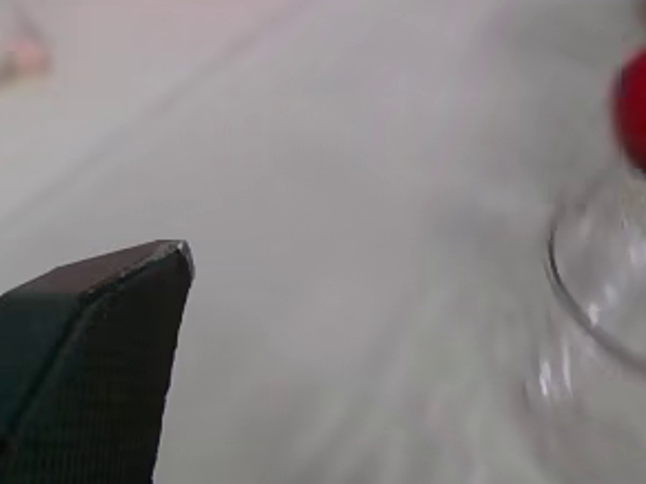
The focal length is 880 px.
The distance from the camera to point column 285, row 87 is 391 mm.
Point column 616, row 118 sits 175 mm from the camera.
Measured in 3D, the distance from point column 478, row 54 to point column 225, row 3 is 131 mm.
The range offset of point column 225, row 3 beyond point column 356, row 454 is 183 mm.
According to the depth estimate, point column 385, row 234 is 324 mm from the camera.
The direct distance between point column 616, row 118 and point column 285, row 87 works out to 233 mm.
